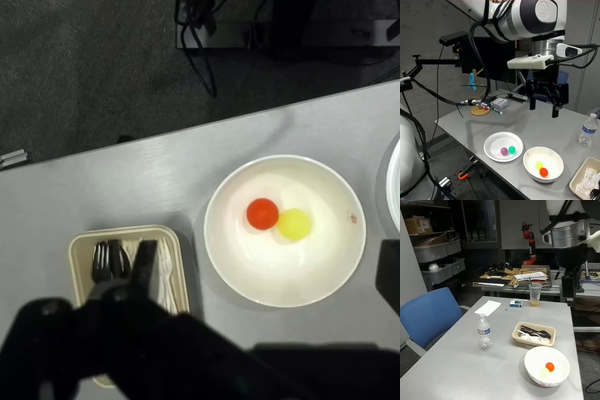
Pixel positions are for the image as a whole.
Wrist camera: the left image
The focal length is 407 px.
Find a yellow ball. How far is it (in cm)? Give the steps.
Pixel: (296, 225)
Endpoints: (279, 217), (309, 232)
Apparent size = √((309 - 279)² + (232 - 217)²) = 34 px
Real size ≈ 4.0 cm
Depth = focal length · real size / apparent size = 407 · 4.0 / 34 = 47.9 cm
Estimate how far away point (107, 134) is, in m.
1.395
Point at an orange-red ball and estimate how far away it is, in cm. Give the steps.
Pixel: (262, 213)
Endpoints: (246, 214), (279, 214)
Apparent size = 279 - 246 = 33 px
Real size ≈ 3.9 cm
Depth = focal length · real size / apparent size = 407 · 3.9 / 33 = 48.1 cm
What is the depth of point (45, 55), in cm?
140.1
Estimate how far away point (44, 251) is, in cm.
60.8
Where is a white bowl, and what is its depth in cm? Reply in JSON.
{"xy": [286, 283], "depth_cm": 50.4}
